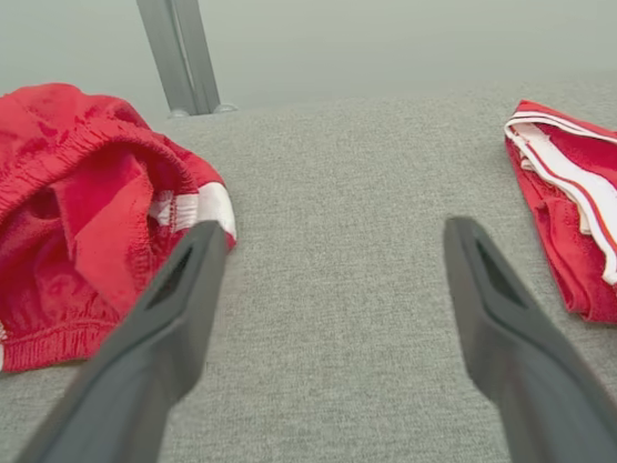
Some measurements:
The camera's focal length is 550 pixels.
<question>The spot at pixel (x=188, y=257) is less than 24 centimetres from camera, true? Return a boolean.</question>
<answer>True</answer>
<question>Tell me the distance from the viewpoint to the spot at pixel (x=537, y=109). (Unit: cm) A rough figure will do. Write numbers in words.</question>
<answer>Thirty-four centimetres.</answer>
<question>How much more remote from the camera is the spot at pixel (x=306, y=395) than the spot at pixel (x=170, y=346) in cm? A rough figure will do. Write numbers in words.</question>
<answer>Fifteen centimetres.</answer>
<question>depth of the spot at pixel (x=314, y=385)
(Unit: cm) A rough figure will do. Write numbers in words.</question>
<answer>Twenty-four centimetres.</answer>
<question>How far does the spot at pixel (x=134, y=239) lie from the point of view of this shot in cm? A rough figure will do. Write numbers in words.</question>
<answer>Twenty-four centimetres.</answer>
